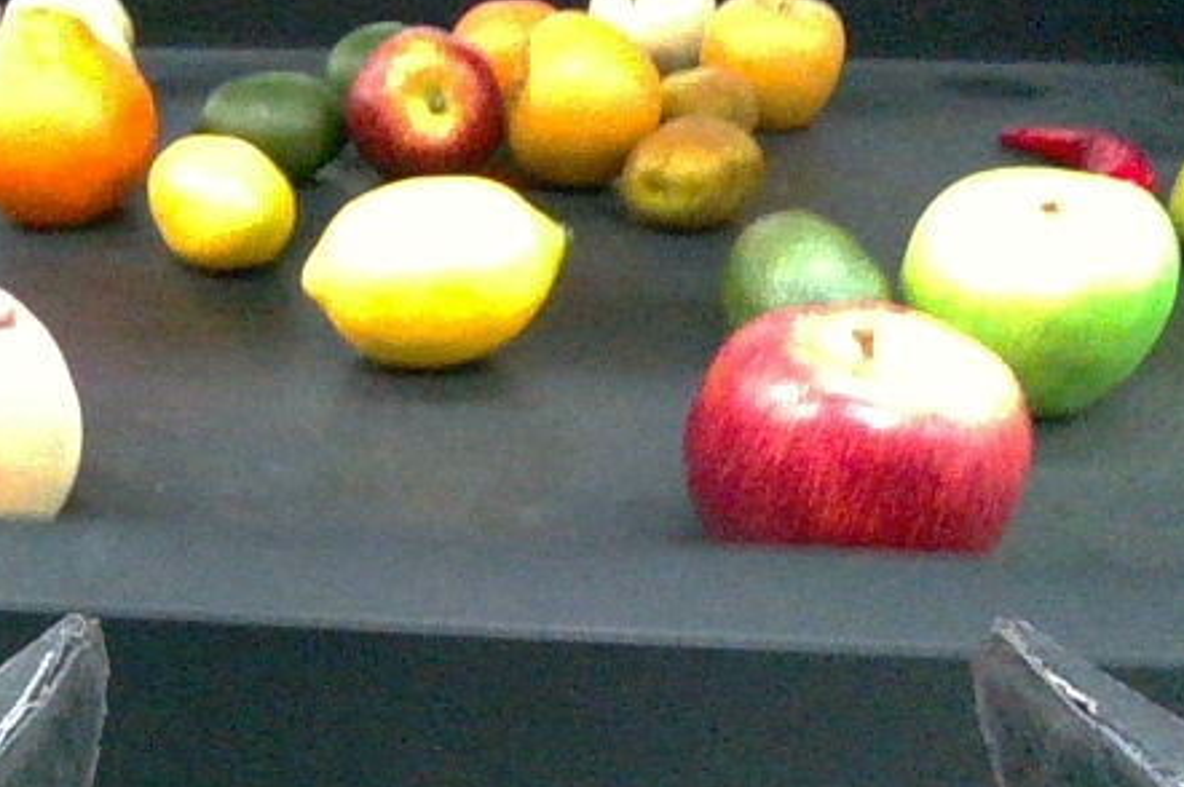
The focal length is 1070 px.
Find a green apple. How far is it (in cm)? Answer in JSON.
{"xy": [1043, 282], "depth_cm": 32.4}
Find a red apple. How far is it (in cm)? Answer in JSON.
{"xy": [858, 429], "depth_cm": 23.3}
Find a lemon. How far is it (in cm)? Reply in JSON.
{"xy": [435, 271], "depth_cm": 36.0}
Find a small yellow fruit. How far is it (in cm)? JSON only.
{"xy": [223, 202], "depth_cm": 43.9}
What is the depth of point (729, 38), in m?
0.62
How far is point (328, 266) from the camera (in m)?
0.37
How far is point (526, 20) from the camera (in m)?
0.58
